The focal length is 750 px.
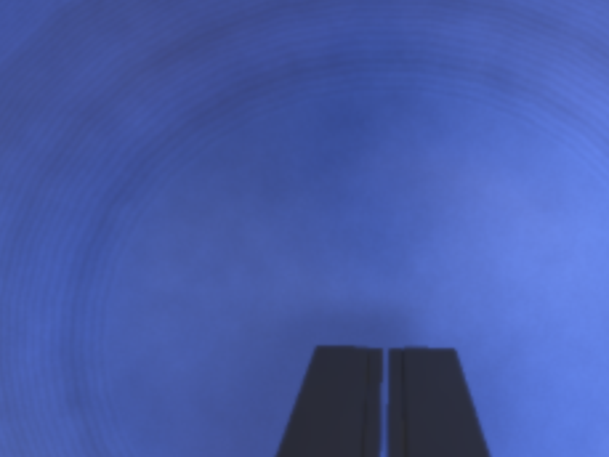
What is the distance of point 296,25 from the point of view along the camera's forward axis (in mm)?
107

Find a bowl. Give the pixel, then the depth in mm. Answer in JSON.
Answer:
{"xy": [384, 152], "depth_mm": 117}

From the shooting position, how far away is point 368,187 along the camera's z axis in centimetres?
11.9

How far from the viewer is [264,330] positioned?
129mm

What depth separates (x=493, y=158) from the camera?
0.12 meters

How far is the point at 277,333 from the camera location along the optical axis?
129 millimetres

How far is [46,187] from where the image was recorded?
11.7 centimetres
